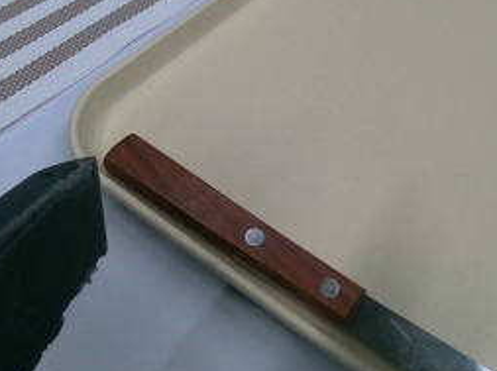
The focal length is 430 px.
Using the tray at <450, 46> as the origin, is the brown wooden handle at <152, 175> up or down along the image's vertical axis?
down
Camera-relative depth: does the brown wooden handle at <152, 175> move closer or farther to get to the tray at <450, 46>?
farther
The tray at <450, 46> is where the brown wooden handle at <152, 175> has to end up. Which way does it move, left or right?
right
From what you can see, is the brown wooden handle at <152, 175> too wide to fit between fingers opened to 30 mm? (yes/no)
no
